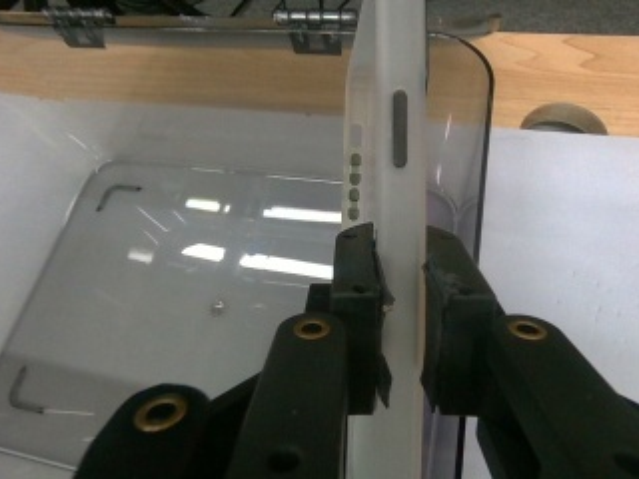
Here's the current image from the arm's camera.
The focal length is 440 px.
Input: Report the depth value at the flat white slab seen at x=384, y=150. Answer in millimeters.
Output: 89 millimeters
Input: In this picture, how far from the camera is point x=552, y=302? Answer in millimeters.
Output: 193 millimeters
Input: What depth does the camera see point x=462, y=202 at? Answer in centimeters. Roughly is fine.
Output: 22 centimeters
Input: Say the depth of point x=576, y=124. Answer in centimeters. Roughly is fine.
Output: 25 centimeters
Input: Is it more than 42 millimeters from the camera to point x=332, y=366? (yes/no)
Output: yes
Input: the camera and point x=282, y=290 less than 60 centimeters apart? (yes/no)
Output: yes
